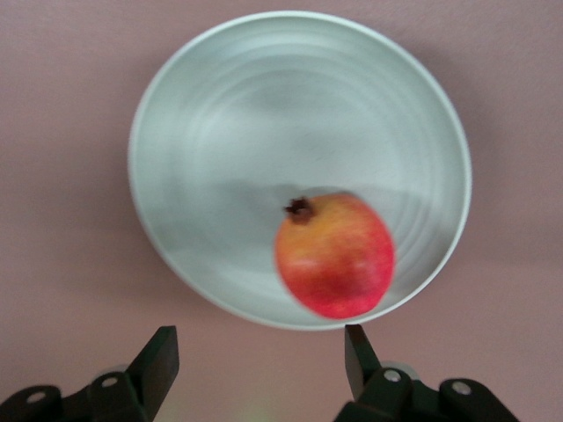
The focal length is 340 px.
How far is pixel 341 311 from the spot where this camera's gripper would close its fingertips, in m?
0.06

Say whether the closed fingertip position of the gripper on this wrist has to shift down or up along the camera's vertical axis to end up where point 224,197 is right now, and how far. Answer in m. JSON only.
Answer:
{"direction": "up", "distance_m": 0.071}

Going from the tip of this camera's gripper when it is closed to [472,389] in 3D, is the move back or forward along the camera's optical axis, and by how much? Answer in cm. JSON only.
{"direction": "back", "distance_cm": 6.6}

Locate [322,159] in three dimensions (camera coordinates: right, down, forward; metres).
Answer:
(0.027, -0.036, 0.235)

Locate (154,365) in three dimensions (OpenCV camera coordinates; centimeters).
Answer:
(-4.8, 5.6, 12.5)

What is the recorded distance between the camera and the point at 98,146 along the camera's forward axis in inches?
10.47

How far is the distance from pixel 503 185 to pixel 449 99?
2.71 inches

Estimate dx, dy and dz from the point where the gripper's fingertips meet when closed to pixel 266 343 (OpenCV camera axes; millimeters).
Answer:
(-6, 67, 165)

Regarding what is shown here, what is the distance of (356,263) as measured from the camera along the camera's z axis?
197 mm

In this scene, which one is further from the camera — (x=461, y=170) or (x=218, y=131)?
(x=218, y=131)

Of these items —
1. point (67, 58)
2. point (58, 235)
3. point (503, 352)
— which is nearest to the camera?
point (67, 58)

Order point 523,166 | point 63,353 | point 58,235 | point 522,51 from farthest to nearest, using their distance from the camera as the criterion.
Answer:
point 63,353 > point 58,235 > point 523,166 > point 522,51

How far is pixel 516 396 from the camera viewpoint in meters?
0.30

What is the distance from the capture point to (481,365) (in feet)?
0.95

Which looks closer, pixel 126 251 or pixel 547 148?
pixel 547 148

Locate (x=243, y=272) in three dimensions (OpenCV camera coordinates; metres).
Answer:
(-0.034, 0.051, 0.285)

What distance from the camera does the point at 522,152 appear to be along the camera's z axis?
0.21 metres

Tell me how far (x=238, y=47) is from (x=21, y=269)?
325 mm

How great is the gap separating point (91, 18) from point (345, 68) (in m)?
0.17

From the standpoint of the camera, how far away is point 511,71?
0.631 ft

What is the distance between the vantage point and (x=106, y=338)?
1.226 feet

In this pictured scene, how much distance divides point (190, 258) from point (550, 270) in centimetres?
27.0

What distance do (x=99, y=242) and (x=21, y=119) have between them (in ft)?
0.39

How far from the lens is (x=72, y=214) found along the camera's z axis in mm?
302

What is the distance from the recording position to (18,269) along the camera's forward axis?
1.147ft

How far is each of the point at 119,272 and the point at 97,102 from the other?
0.16 meters
